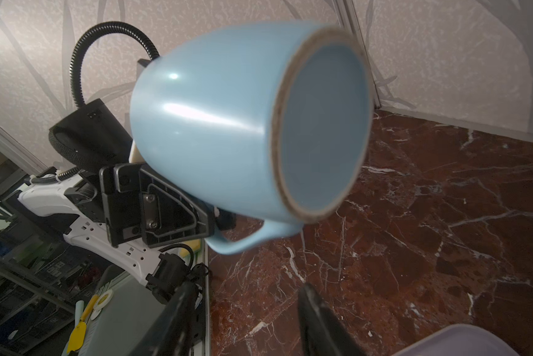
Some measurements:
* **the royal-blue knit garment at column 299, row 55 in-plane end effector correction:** not in view
